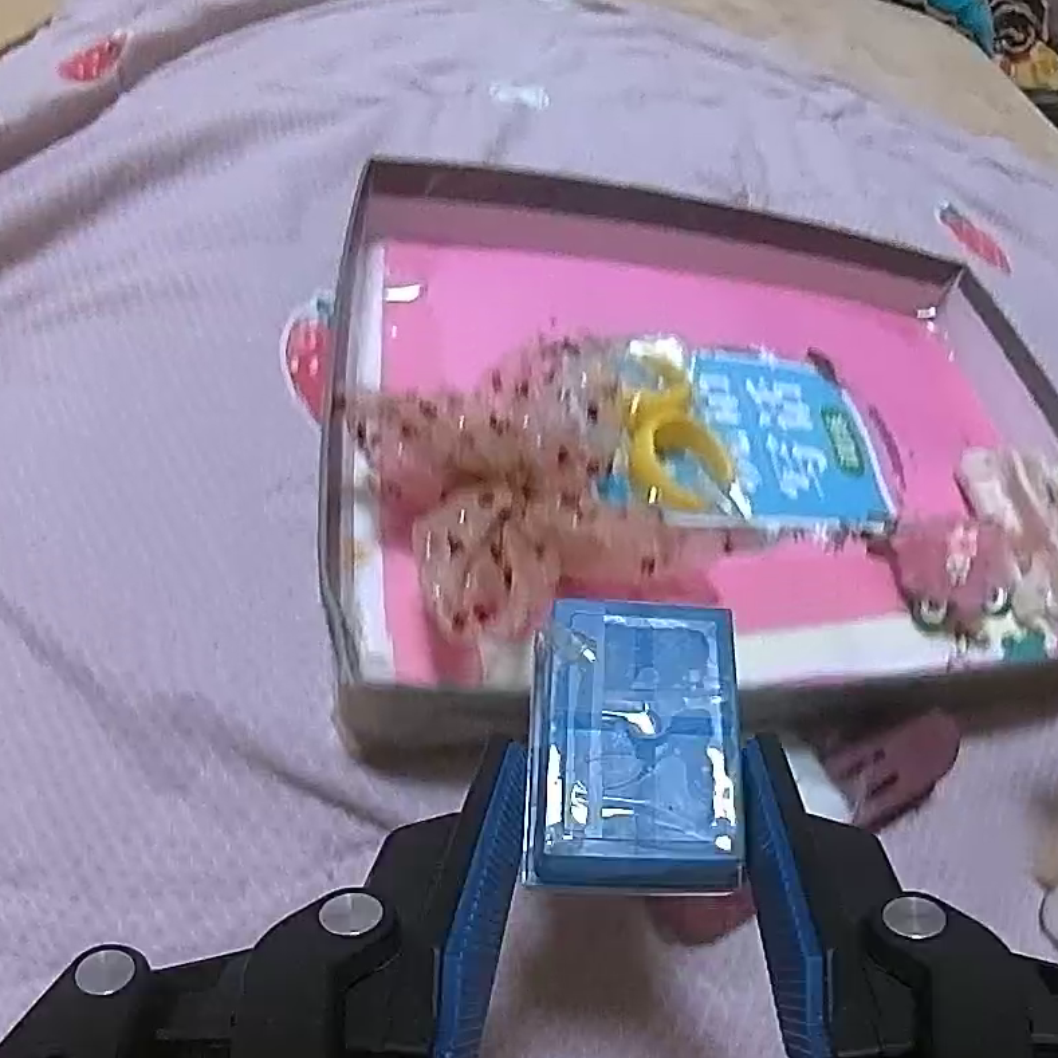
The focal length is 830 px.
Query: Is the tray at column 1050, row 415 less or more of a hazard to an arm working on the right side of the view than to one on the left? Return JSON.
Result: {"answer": "more"}
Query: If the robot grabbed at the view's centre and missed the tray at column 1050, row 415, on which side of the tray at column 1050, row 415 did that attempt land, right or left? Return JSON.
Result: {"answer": "left"}
